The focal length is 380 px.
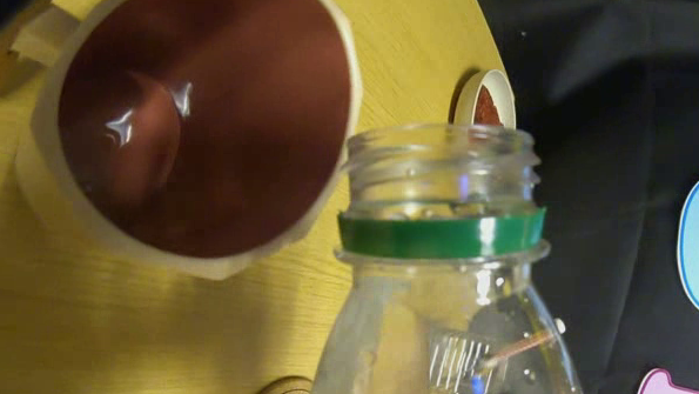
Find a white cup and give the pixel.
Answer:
(197,109)

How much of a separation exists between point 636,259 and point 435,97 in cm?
44.1

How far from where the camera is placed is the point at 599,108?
0.650 meters

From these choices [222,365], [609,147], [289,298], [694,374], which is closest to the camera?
[222,365]

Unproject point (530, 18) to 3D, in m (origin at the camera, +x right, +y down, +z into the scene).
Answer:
(0.367, -0.527, 0.766)

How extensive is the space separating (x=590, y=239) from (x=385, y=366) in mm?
634

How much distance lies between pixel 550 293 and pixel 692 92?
59.1cm

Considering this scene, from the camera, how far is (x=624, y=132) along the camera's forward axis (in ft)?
1.974

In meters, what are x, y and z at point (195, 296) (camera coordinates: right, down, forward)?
(-0.104, 0.066, 0.234)

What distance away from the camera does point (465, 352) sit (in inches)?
2.51

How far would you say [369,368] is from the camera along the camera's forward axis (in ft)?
0.228

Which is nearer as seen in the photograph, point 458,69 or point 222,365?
point 222,365

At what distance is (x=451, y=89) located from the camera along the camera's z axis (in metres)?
0.525

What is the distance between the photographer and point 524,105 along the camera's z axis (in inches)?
29.69

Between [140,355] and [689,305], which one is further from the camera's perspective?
[689,305]

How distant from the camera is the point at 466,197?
0.234 feet

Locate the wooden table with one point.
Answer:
[48, 356]

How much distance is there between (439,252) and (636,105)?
31.29 inches

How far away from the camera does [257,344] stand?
10.26 inches
